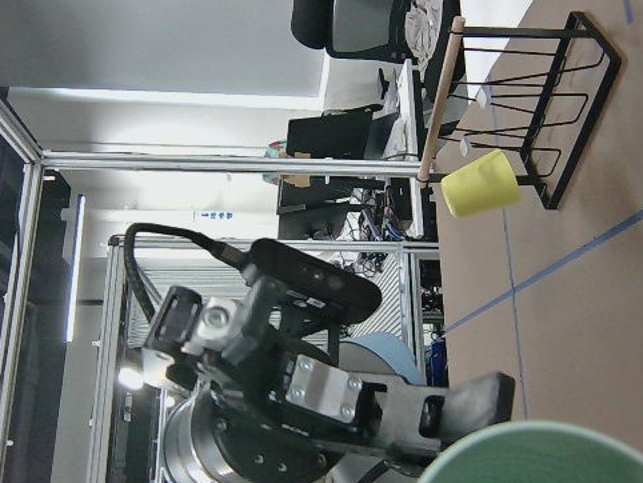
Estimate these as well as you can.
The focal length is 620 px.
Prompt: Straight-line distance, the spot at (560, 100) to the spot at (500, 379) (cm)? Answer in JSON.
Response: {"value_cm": 62.5}

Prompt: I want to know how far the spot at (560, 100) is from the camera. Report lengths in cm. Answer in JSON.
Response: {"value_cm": 82.3}

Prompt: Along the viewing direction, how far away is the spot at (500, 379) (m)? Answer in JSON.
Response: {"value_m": 0.304}

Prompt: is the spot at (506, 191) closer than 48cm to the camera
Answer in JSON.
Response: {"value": false}

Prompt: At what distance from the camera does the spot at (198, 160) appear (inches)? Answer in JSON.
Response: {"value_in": 55.6}

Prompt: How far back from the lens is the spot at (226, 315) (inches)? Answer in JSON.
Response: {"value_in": 12.8}

